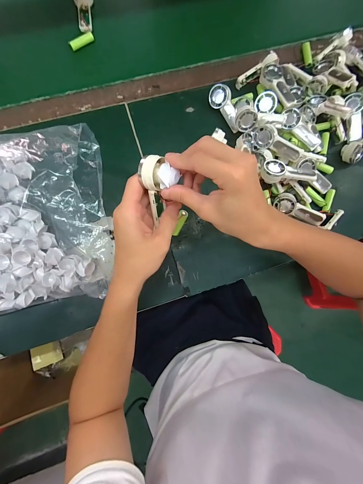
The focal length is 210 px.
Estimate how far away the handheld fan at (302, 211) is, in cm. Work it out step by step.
Opposite edges: (275, 197), (323, 221)
Actual size ≈ 10.2 cm
Size in pixels = sqrt((323 - 275)^2 + (221 - 197)^2) = 54 px
Depth = focal length * actual size / size in pixels = 210 * 10.2 / 54 = 39.7 cm
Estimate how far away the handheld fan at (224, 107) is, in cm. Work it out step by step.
Opposite edges: (220, 83), (233, 133)
Actual size ≈ 10.3 cm
Size in pixels = sqrt((233 - 220)^2 + (133 - 83)^2) = 52 px
Depth = focal length * actual size / size in pixels = 210 * 10.3 / 52 = 41.6 cm
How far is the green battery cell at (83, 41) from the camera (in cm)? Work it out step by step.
Opposite edges: (70, 47), (93, 35)
Actual size ≈ 5.3 cm
Size in pixels = sqrt((93 - 70)^2 + (47 - 35)^2) = 26 px
Depth = focal length * actual size / size in pixels = 210 * 5.3 / 26 = 42.8 cm
